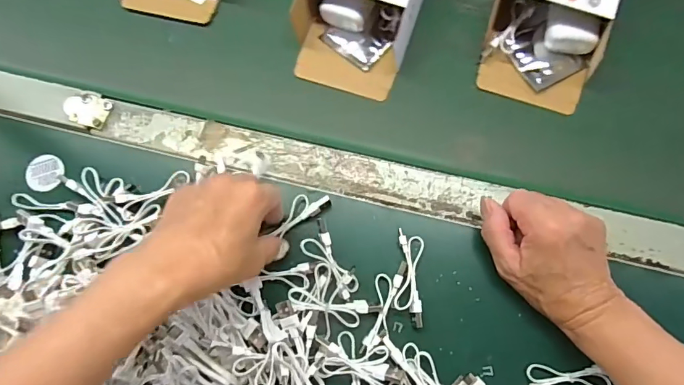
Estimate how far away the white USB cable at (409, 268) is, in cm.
36.8
